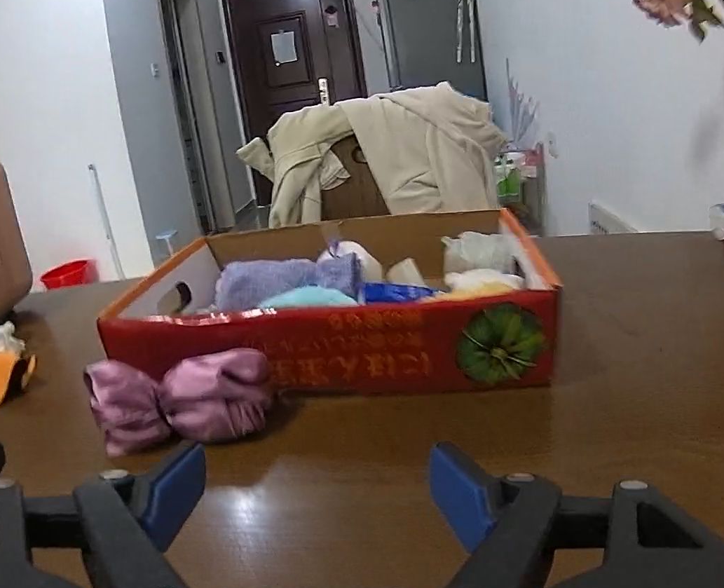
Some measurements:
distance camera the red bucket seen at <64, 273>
2.73 m.
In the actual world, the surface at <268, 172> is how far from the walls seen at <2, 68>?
2.49 m.
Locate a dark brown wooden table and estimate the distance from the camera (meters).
<668, 419>, 0.29 m
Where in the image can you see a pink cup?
I don't see the pink cup anywhere in the frame.
